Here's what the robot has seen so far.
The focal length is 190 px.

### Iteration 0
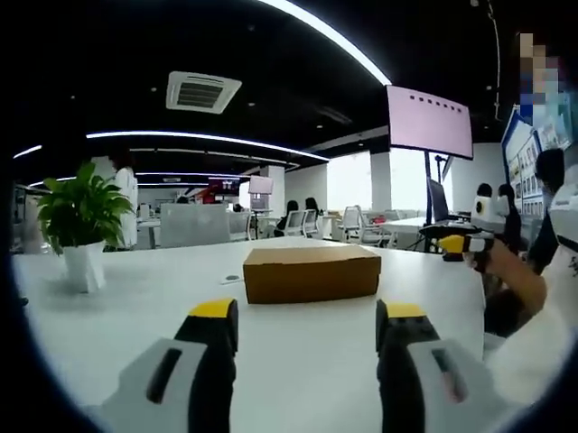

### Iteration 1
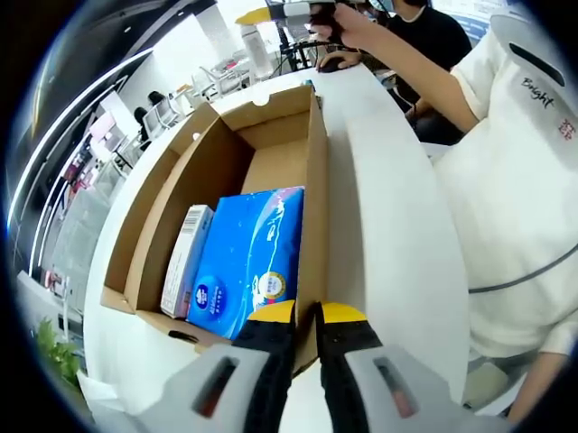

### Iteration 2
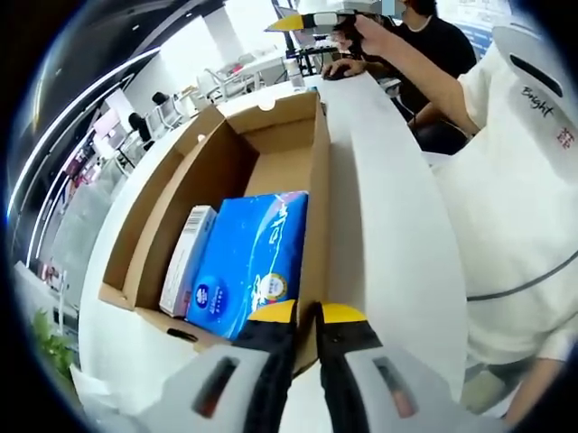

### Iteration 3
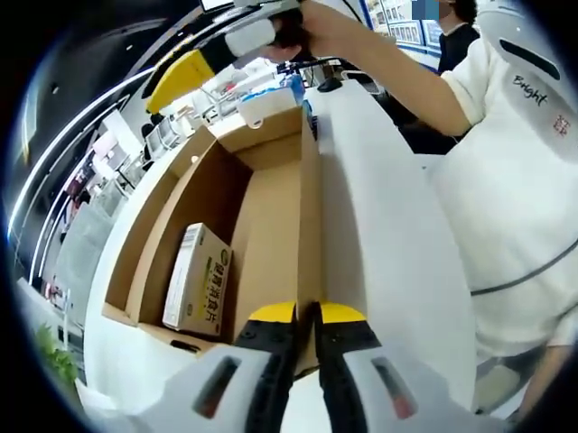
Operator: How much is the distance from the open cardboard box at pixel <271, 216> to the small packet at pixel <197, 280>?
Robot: 0.4 ft
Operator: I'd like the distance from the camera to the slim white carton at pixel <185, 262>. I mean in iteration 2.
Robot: 0.5 ft
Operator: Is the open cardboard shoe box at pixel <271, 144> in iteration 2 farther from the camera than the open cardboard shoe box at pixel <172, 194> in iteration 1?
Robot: yes
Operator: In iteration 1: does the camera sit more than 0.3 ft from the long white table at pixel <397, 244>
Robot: yes
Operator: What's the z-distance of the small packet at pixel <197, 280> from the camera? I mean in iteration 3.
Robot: 0.6 ft
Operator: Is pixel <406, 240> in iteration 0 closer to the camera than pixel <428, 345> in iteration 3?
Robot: no
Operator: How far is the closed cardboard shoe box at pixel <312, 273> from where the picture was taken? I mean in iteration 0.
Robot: 1.2 ft
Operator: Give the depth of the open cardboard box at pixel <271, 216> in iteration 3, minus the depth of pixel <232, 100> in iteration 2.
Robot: -1.4 ft
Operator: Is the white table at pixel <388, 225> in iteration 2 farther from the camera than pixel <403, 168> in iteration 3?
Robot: no
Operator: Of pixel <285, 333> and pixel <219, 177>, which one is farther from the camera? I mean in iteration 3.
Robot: pixel <219, 177>
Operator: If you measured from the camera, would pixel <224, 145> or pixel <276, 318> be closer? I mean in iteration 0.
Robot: pixel <276, 318>
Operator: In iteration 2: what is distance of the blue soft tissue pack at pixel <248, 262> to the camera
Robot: 0.5 ft
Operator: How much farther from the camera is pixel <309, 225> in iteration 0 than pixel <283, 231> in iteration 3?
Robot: 11.6 ft
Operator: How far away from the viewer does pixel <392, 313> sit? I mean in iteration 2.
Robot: 0.5 ft
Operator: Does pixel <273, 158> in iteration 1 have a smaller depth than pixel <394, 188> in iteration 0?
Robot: yes
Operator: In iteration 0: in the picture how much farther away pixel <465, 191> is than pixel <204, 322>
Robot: 10.2 ft
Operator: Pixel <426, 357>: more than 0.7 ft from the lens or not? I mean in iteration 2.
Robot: no
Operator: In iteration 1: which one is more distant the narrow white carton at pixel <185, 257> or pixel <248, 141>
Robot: pixel <248, 141>
